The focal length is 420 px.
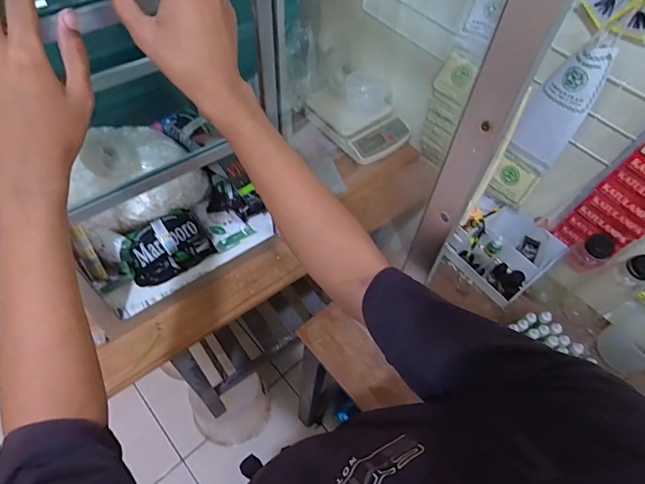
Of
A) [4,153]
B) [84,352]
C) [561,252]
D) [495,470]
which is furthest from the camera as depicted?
[561,252]

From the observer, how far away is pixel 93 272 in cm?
62.1

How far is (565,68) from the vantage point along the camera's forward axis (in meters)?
0.598

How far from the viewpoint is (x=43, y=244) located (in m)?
0.312

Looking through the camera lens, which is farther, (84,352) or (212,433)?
(212,433)

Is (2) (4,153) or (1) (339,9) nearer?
(2) (4,153)

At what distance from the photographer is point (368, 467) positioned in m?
0.299

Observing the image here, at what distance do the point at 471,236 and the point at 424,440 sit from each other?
58.9cm

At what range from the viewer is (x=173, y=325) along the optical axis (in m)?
0.685

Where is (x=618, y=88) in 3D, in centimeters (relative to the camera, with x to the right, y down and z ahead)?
(42.0, -21.8, 59.1)

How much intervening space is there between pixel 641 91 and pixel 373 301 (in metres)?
0.505

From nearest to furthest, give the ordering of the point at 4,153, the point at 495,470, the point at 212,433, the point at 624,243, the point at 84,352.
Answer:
the point at 495,470
the point at 4,153
the point at 84,352
the point at 624,243
the point at 212,433

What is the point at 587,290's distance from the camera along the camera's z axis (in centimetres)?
82.0

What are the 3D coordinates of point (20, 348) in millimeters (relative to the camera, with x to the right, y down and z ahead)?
(-220, 78, 304)

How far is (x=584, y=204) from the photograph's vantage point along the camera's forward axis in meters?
0.705

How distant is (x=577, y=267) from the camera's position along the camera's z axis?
0.791 metres

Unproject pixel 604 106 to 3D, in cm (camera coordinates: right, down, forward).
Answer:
(41.9, -20.0, 61.9)

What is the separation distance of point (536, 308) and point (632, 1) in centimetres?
52.9

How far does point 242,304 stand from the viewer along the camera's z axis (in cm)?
71.4

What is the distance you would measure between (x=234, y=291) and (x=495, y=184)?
536 millimetres

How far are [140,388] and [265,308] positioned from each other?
0.549m

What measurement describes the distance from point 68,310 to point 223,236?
15.24 inches
